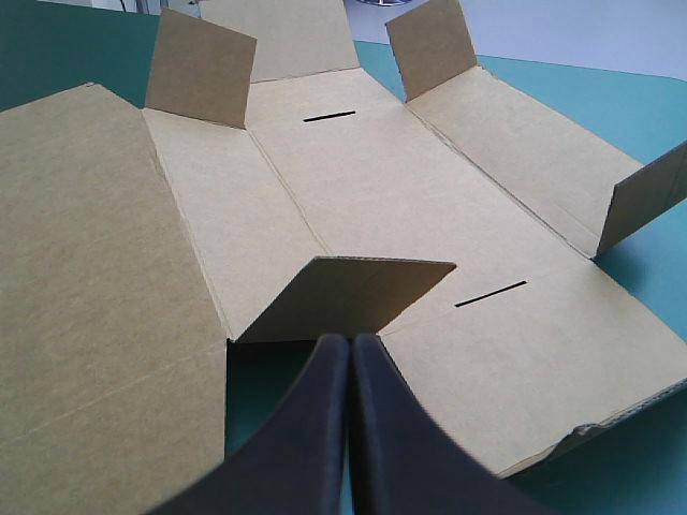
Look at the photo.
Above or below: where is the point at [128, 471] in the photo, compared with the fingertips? below
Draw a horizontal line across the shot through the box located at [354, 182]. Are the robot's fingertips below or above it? below
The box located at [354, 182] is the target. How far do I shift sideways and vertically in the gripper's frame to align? right by 0.9 cm; down by 4.9 cm
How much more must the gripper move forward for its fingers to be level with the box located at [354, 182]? 34.3 cm
